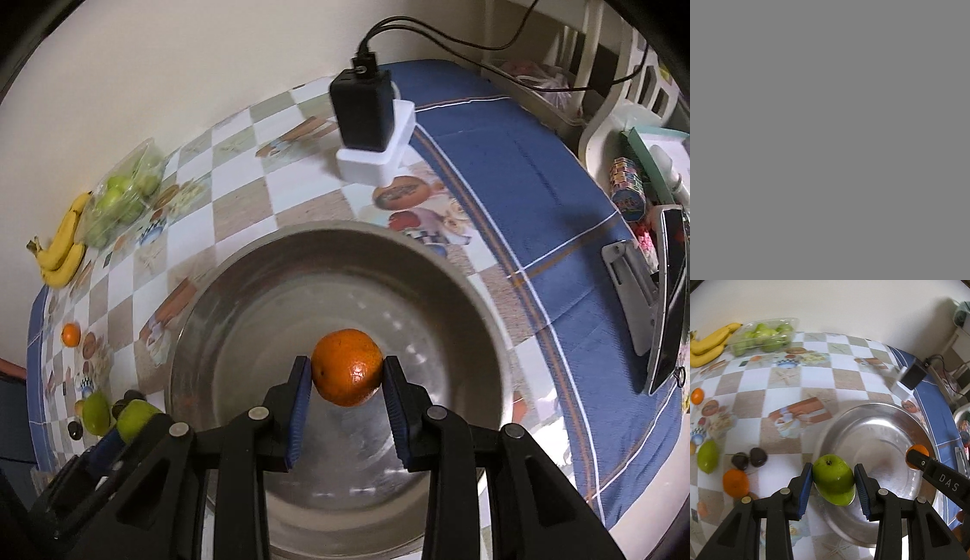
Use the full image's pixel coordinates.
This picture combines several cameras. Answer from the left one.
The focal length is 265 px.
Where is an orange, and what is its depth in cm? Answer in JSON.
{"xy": [347, 367], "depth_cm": 10.9}
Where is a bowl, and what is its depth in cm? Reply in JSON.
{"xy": [258, 275], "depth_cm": 19.3}
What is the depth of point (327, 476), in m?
0.152
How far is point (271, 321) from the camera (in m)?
0.196
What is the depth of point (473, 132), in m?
0.229
